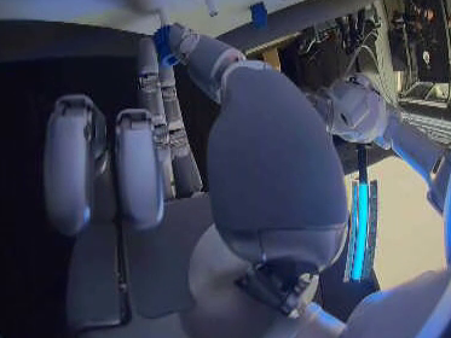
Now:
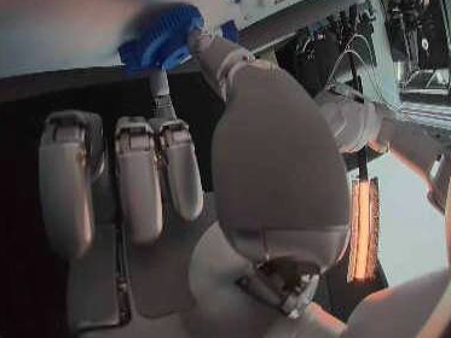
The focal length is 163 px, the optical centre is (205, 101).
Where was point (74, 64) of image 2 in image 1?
[98, 19]
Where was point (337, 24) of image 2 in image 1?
[345, 27]
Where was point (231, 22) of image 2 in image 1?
[260, 4]
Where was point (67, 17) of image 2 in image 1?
out of view
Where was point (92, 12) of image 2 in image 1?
out of view
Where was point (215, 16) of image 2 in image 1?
out of view
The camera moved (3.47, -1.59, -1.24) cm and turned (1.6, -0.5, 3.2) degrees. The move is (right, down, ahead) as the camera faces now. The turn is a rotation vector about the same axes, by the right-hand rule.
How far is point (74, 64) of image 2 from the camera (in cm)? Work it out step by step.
Same point in image 1: (98, 19)
Lens distortion: too large to triangulate
Depth by eye ≈ 11.6 cm
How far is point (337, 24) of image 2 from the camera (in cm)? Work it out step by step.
Same point in image 1: (345, 27)
Lens distortion: too large to triangulate
Depth by eye ≈ 54.5 cm
